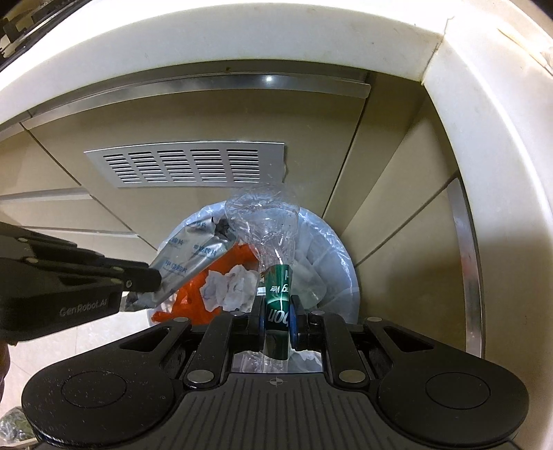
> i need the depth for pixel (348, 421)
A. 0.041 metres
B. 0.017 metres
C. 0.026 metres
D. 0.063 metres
A
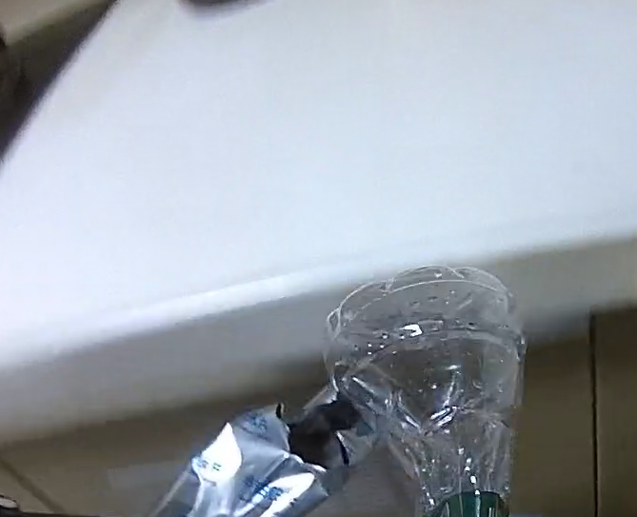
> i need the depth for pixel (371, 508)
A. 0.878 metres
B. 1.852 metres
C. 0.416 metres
C
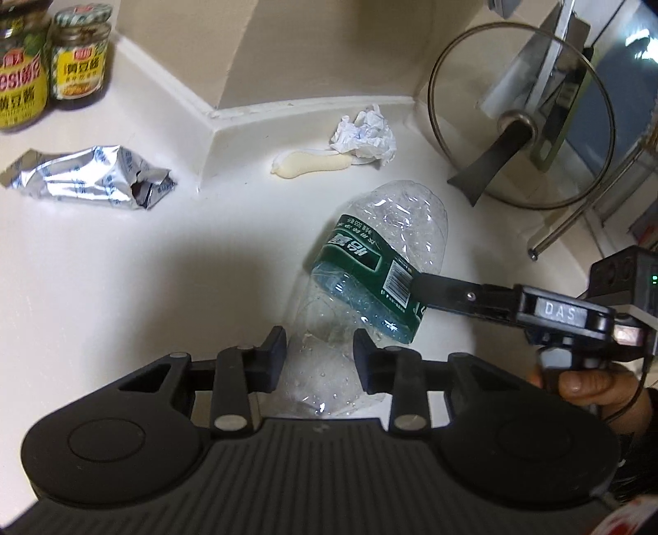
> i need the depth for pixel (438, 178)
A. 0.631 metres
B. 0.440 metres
B
